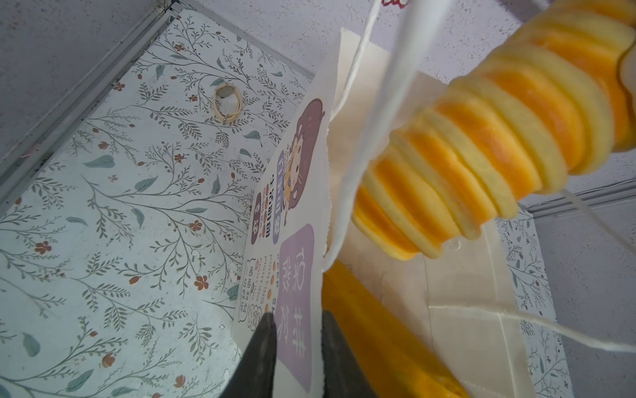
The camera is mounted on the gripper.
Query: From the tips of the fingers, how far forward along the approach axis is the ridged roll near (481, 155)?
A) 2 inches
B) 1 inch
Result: A) 2 inches
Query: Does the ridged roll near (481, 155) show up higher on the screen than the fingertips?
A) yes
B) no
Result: A) yes
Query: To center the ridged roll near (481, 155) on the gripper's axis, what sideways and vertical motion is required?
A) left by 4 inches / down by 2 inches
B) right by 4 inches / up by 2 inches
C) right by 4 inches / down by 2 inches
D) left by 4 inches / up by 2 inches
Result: B) right by 4 inches / up by 2 inches
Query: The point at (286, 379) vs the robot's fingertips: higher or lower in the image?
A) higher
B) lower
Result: B) lower
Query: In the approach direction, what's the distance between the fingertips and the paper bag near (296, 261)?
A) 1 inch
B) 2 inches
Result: A) 1 inch
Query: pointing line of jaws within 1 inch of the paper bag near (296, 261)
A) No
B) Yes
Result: B) Yes
